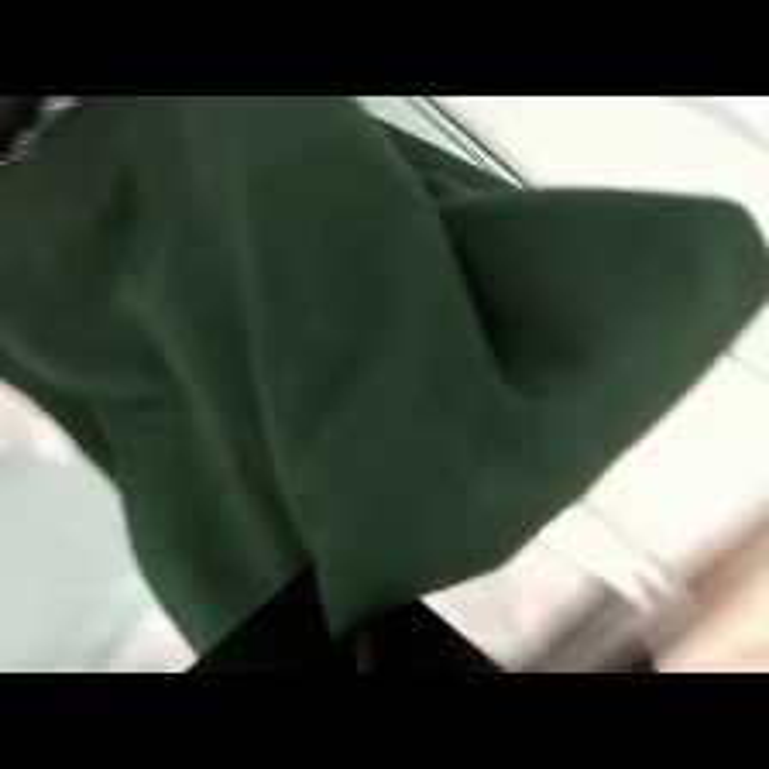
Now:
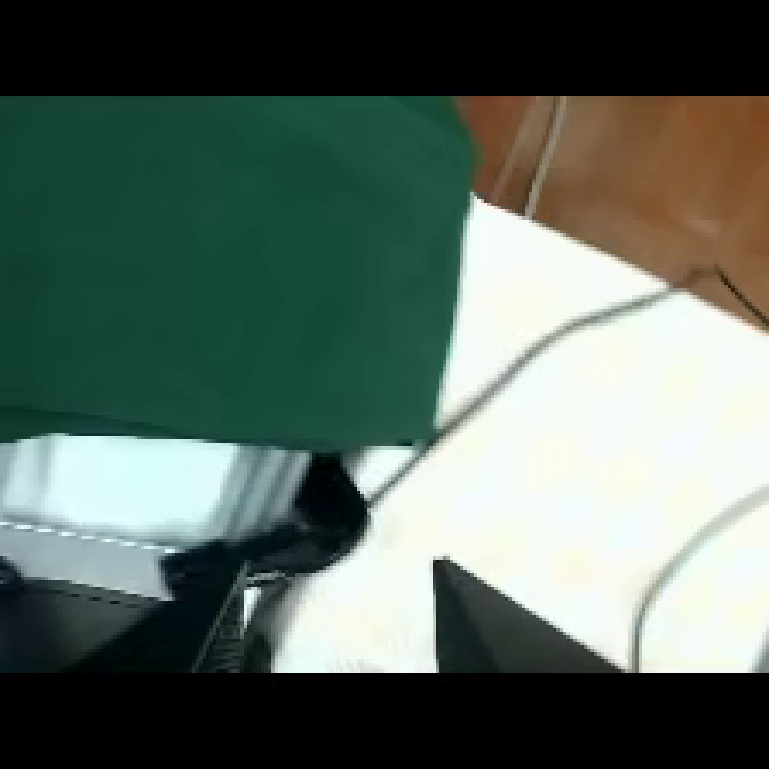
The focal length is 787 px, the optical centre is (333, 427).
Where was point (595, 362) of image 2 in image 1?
out of view
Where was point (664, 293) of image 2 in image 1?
out of view
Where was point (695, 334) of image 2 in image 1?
out of view
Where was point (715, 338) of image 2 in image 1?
out of view
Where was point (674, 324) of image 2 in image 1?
out of view
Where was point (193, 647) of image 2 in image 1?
on the gripper
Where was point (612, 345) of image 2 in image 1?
out of view
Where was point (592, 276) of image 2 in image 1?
out of view
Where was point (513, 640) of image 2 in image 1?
on the gripper
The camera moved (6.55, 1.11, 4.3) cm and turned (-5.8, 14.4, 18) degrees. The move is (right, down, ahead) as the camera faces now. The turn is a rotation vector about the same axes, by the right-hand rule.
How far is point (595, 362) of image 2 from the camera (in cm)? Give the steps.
Same point in image 1: out of view, so can't triangulate
Depth ≈ 51.2 cm
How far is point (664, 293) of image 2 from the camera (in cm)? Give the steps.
Same point in image 1: out of view, so can't triangulate
Depth ≈ 51.5 cm
